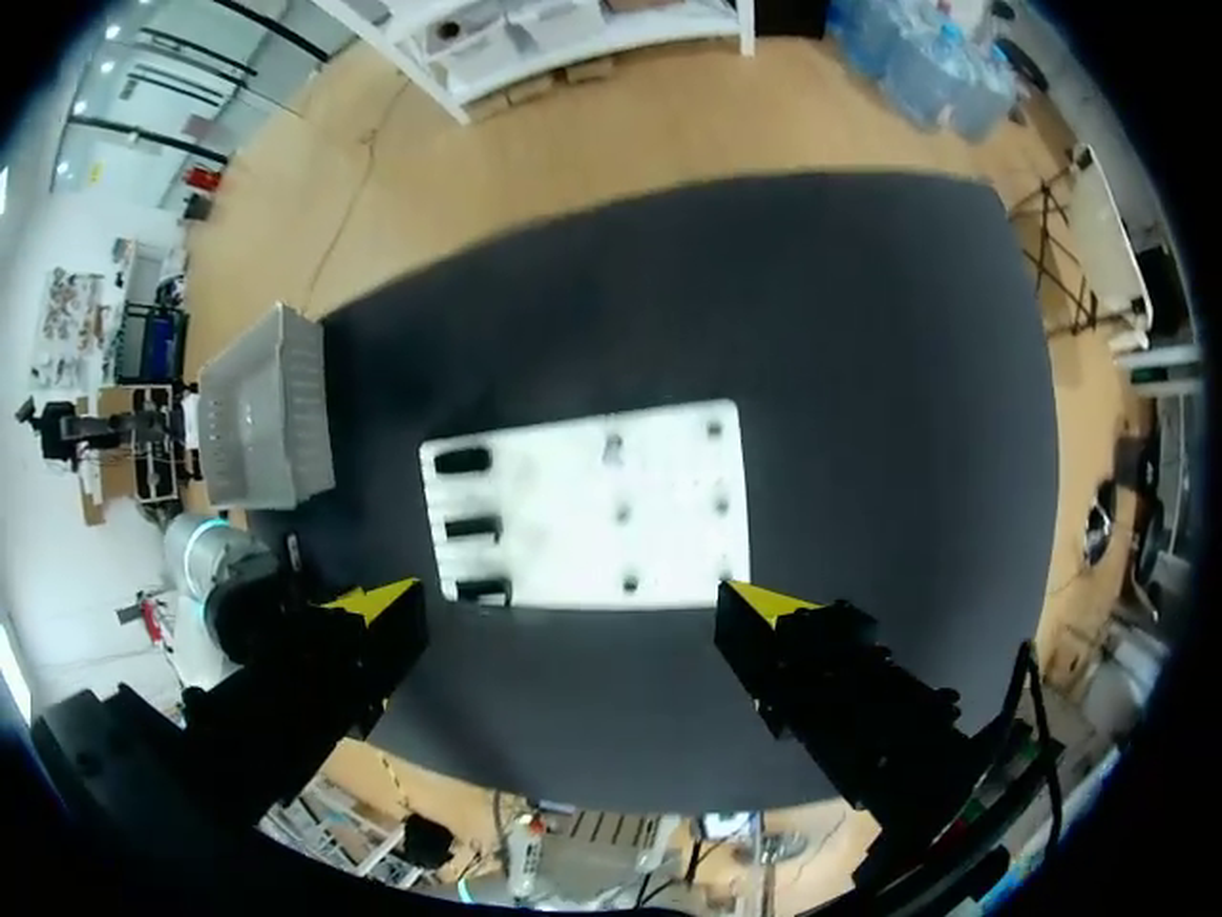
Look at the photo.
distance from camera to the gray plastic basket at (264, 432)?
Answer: About 501 mm.
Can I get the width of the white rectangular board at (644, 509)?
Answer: About 166 mm.
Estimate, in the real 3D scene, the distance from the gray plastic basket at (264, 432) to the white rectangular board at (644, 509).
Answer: About 599 mm.
